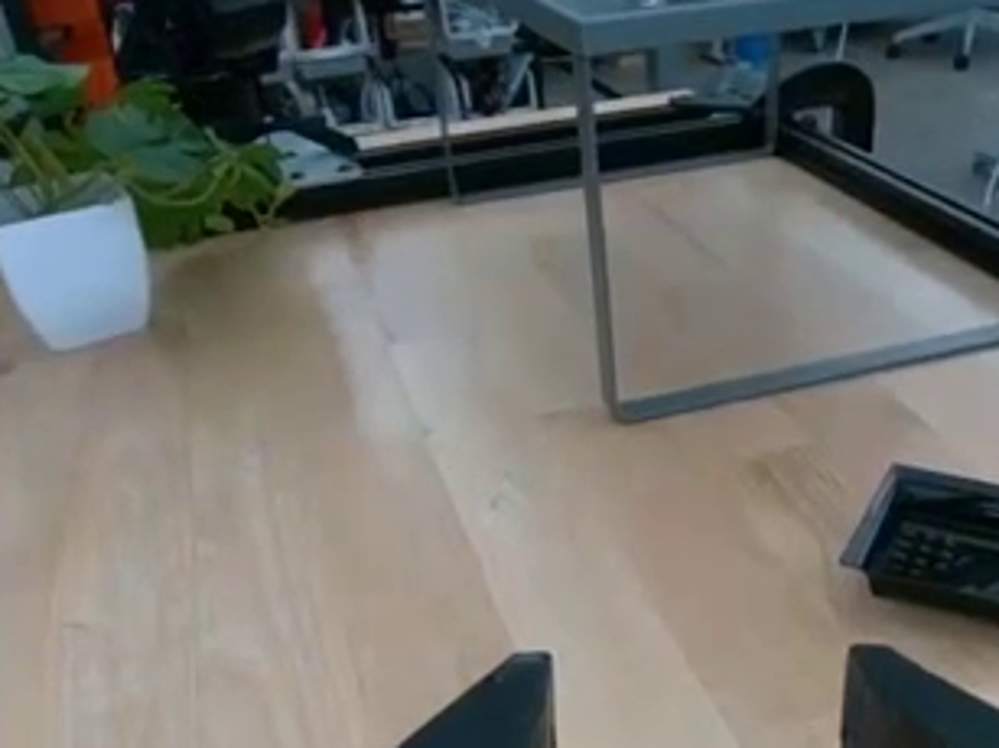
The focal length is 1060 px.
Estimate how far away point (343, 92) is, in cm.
218.2
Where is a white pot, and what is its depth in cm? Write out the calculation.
Pixel: (73, 255)
Endpoints: (3, 278), (141, 238)
Span in the image = √((141 - 3)² + (278 - 238)²) = 144 px
Actual span ≈ 6.4 cm
Depth = focal length × actual span / span in the image = 1060 × 6.4 / 144 = 47.1 cm
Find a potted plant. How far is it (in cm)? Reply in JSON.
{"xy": [109, 180], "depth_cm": 50.0}
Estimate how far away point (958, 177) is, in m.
3.086
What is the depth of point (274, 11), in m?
0.617
